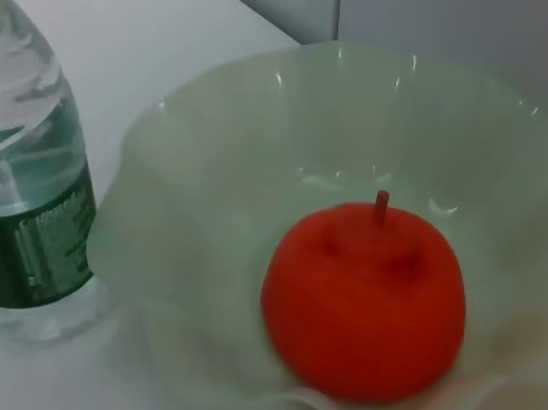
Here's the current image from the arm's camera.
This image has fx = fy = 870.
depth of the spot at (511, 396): 14.2 inches
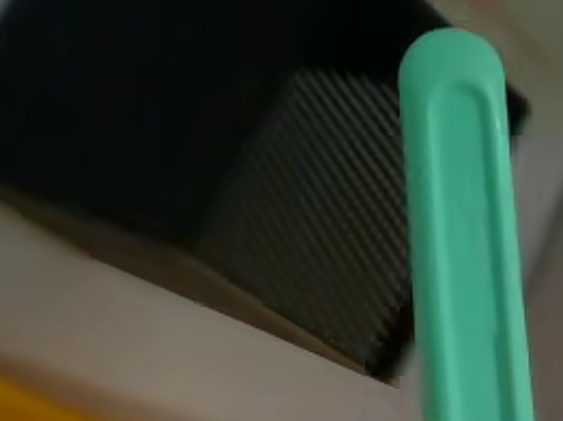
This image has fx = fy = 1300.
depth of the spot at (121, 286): 14.6 inches
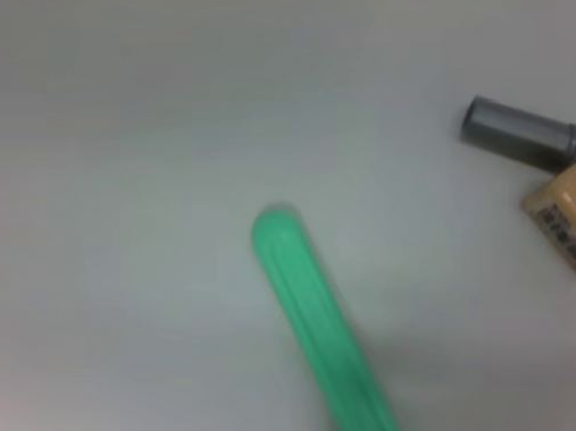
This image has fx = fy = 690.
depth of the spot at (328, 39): 8.9 inches
